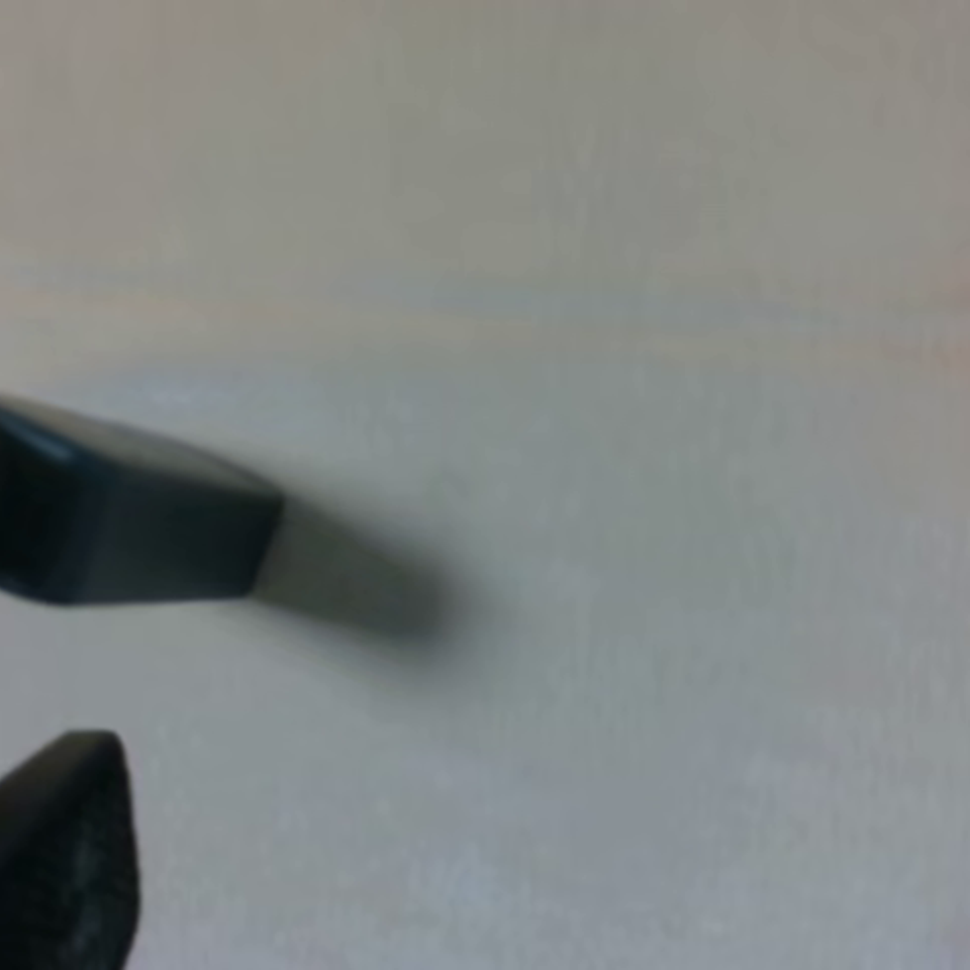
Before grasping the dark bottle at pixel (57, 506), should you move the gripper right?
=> No
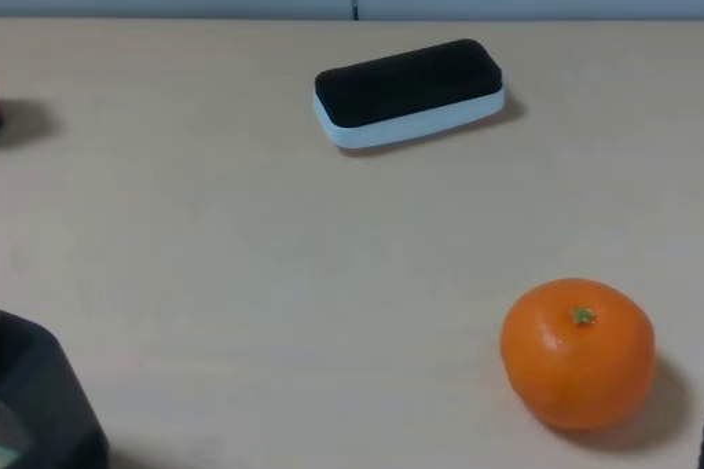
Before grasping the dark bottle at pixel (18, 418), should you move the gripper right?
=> No
